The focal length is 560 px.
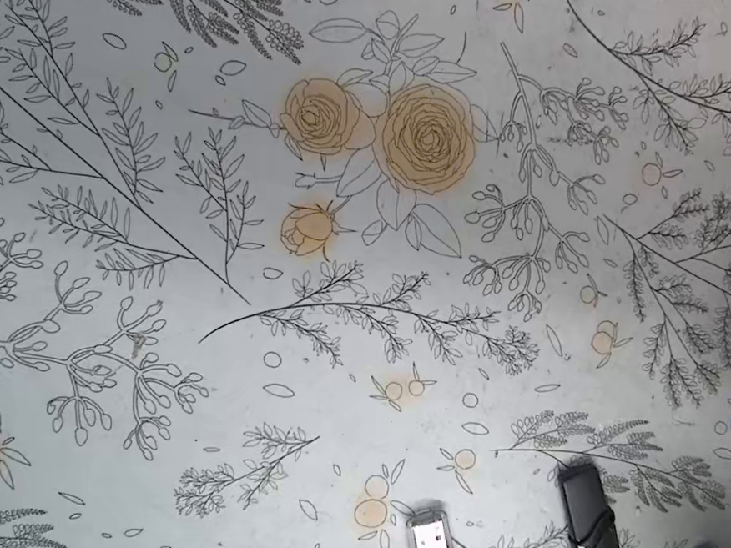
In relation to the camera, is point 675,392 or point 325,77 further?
point 675,392

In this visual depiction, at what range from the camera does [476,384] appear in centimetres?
22.1

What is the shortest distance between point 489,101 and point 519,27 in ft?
0.097

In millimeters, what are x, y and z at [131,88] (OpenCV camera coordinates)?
(-79, -60, 203)

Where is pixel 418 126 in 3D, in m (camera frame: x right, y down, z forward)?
(0.021, -0.052, 0.213)

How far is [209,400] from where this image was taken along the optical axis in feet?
0.695

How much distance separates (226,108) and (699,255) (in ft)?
0.652

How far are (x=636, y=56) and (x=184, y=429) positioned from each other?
222mm

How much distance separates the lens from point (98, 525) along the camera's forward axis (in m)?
0.211

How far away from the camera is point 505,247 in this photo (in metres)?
0.219

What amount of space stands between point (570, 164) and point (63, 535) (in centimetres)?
22.8

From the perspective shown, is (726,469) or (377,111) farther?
(726,469)

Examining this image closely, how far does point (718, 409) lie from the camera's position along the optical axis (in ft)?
0.765

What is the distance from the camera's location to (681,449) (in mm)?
232

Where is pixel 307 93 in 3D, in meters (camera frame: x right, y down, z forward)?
(-0.020, -0.061, 0.208)

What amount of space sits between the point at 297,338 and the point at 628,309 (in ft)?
0.446

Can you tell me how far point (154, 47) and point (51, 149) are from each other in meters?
0.047

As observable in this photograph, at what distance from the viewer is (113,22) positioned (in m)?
0.201

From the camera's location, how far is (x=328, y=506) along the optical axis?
218mm

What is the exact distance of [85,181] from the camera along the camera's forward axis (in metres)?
0.203

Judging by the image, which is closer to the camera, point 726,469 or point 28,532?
point 28,532
